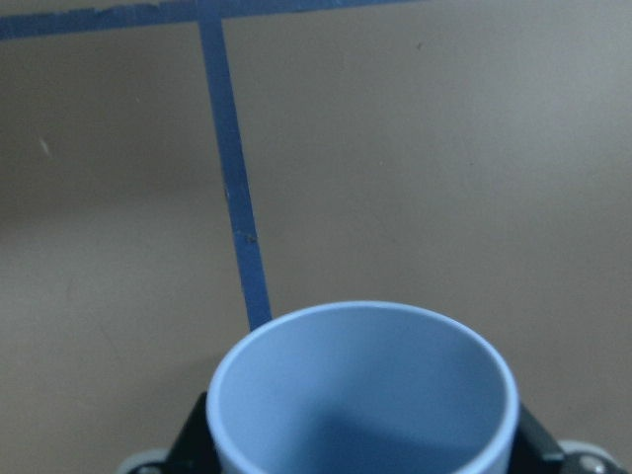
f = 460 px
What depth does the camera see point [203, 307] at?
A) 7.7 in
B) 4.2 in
A
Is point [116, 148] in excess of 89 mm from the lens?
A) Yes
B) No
A
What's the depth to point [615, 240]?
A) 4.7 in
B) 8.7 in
B
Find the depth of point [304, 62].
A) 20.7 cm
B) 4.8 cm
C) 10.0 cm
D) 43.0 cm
A
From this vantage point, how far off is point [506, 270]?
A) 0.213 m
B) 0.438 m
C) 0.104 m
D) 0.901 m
A
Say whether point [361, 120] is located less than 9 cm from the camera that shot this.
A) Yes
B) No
B
